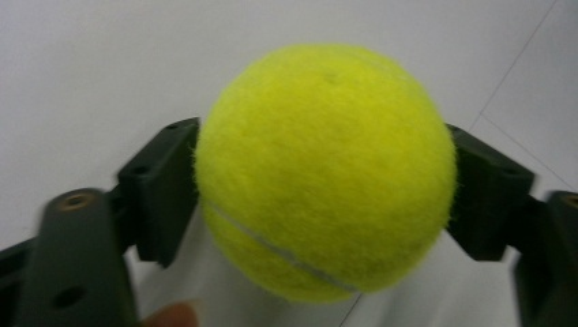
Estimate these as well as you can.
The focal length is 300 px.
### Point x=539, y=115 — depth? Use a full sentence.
From where the picture was taken, point x=539, y=115 is about 14.5 cm away.

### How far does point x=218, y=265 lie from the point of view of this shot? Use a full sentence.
Along the camera's viewing axis, point x=218, y=265 is 10.1 cm out.

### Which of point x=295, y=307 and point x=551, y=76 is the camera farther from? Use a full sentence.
Of point x=295, y=307 and point x=551, y=76, the camera is farther from point x=551, y=76.

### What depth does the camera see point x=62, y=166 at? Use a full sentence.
From the viewpoint of this photo, point x=62, y=166 is 10.2 cm away.

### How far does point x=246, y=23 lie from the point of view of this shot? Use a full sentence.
Point x=246, y=23 sits 13.1 cm from the camera.

